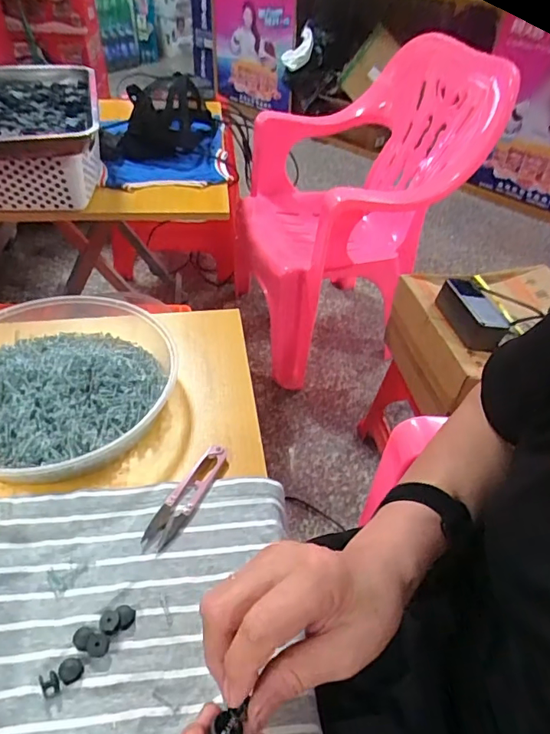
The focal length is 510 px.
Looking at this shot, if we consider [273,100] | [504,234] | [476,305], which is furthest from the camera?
[273,100]

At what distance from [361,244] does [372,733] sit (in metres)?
0.97

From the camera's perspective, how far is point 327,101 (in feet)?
7.71

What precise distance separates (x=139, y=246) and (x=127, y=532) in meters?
1.15

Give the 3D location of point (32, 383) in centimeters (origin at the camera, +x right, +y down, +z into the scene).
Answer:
(-21.9, 1.5, 45.7)

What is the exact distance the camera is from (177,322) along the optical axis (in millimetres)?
581

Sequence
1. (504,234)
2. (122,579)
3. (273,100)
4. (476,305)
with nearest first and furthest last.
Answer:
1. (122,579)
2. (476,305)
3. (504,234)
4. (273,100)

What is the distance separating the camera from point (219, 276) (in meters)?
1.55

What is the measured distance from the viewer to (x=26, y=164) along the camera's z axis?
2.517 feet

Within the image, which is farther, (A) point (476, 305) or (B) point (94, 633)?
(A) point (476, 305)

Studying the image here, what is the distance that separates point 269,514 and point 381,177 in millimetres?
1063

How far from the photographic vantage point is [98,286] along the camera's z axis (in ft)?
5.00

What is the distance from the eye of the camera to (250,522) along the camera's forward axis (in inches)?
15.94

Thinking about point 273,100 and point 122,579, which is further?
point 273,100

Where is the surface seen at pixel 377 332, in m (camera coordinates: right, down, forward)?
(0.286, -0.097, 1.414)

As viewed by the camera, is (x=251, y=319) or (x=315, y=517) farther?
(x=251, y=319)

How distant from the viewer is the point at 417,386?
764 mm

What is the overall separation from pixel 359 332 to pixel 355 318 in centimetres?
7.8

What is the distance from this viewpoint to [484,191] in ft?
6.56

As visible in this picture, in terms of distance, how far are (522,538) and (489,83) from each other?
0.96m

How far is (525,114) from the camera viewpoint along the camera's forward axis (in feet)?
5.79

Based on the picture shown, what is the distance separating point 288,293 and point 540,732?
0.90m

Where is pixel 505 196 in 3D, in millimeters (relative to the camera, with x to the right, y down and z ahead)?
(910, -674, 1998)
